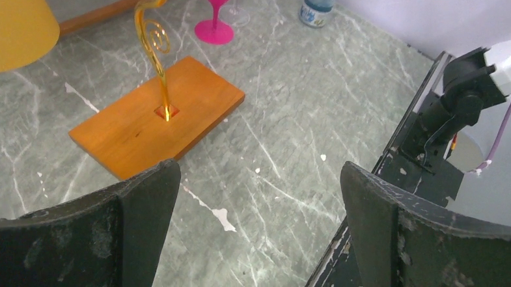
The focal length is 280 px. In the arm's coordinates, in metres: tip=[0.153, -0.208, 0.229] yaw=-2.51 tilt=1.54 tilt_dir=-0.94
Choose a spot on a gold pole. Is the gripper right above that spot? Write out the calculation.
Gold pole: at (157, 36)
Going straight down, the gripper lands at: (222, 260)
Gap right in the picture ≈ -0.157 m
Gap up in the picture ≈ 0.356 m
Picture right, in the arm's axes = (cos(yaw), sin(yaw)) = (cos(-2.51), sin(-2.51)) = (-0.807, -0.590)
Picture up, in the arm's axes = (-sin(yaw), cos(yaw)) = (0.590, -0.807)
Move = gap right × picture right + gap up × picture up = -0.157 × (-0.807, -0.590) + 0.356 × (0.590, -0.807) = (0.337, -0.195) m
Target = tip + move = (0.153, -0.208) + (0.337, -0.195) = (0.490, -0.403) m
Length of the move = √(0.337² + (-0.195)²) = 0.389 m
Lined up (within 0.02 m)? 0.389 ≥ 0.02, so no
